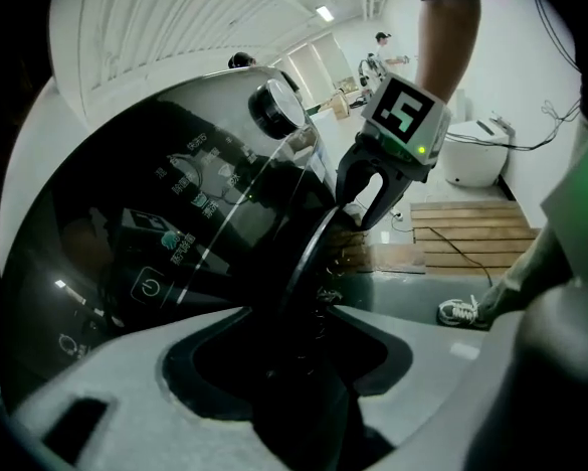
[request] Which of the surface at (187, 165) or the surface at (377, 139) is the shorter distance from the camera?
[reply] surface at (187, 165)
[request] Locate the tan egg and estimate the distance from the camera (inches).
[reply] No tan egg in this image.
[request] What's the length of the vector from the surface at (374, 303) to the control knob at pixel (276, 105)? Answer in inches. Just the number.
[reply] 34.0
